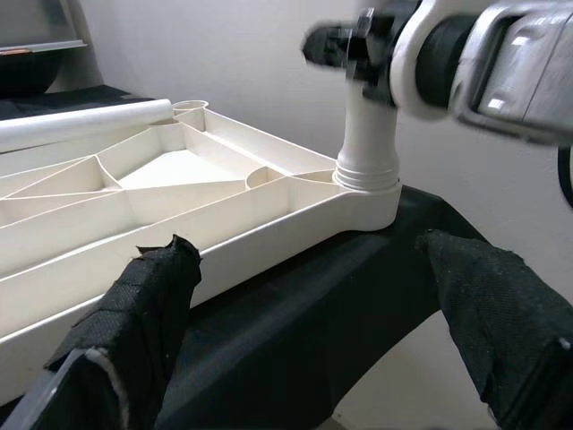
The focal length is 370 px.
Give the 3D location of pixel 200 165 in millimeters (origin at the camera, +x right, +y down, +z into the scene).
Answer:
(-110, -63, 459)

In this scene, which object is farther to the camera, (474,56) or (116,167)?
(116,167)

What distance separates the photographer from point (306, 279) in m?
0.27

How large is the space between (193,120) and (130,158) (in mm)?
117

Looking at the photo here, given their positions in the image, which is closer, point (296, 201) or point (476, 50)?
point (476, 50)

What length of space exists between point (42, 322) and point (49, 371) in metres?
0.14

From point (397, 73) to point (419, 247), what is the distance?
0.427 feet

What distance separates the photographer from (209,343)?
0.22 metres

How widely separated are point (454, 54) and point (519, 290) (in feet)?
0.48

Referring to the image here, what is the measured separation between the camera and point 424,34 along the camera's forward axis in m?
0.19

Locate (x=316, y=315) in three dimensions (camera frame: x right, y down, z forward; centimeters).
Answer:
(2.0, 7.1, 25.6)

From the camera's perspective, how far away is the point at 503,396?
68mm

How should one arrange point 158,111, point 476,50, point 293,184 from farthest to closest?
point 158,111
point 293,184
point 476,50

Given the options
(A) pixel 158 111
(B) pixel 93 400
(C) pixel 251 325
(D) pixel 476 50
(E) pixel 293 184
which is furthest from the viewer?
(A) pixel 158 111

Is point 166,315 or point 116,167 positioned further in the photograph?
point 116,167

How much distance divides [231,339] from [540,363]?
0.19 m

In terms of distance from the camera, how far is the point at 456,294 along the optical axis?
3.39 inches

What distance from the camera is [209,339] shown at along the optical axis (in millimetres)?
226

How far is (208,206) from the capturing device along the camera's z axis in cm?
27.3

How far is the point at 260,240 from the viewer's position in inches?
10.01

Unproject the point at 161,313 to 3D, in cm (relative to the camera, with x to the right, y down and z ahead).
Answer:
(-2.7, 2.1, 7.8)

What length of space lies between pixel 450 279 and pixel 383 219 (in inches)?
9.26

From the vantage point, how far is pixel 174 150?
0.51m
